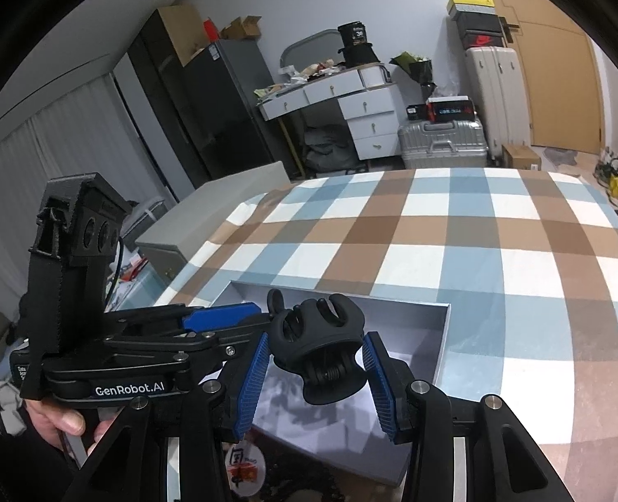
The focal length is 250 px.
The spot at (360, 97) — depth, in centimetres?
The depth is 133.9 centimetres.
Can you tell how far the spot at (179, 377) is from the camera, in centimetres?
It's 8.2 centimetres away.
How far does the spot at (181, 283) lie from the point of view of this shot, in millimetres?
401 millimetres from the camera.
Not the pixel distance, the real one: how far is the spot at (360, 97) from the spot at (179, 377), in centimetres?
Estimated: 164.3 centimetres.
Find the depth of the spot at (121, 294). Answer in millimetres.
It's roughly 742 millimetres from the lens.
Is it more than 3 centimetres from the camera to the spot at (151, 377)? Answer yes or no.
Yes.
